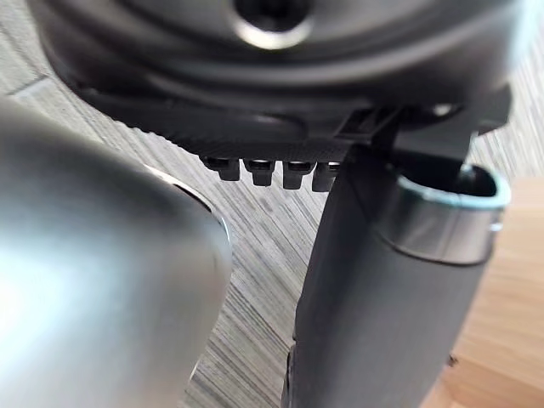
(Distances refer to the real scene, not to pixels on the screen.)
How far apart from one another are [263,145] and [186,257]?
3.00 inches

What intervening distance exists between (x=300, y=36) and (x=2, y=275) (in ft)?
0.333

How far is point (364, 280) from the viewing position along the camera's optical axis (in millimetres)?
49

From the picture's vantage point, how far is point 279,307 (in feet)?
2.213

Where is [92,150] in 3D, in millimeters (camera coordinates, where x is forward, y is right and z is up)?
(112, -85, 30)

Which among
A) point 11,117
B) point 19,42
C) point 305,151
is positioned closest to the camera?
point 305,151

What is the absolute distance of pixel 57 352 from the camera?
0.078 meters

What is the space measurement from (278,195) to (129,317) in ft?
1.918

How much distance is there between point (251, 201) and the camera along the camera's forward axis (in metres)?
0.639

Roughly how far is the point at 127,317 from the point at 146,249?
2.7cm

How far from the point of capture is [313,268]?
6.6 centimetres

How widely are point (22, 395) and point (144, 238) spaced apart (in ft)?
0.192

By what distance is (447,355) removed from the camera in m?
0.052

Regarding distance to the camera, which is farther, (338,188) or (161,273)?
(161,273)

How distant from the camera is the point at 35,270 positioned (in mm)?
79

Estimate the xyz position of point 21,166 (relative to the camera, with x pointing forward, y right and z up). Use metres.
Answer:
(0.085, -0.089, 0.018)

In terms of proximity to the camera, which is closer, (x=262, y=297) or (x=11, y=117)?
(x=11, y=117)

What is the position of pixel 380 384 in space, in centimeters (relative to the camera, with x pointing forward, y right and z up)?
(5.3, 2.1, -3.5)

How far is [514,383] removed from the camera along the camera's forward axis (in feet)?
1.882

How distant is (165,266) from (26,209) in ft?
0.164

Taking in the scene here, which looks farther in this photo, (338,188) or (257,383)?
(257,383)

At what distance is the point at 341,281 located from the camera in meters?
0.054

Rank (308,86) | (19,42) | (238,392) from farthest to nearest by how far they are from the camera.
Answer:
(238,392) > (19,42) > (308,86)
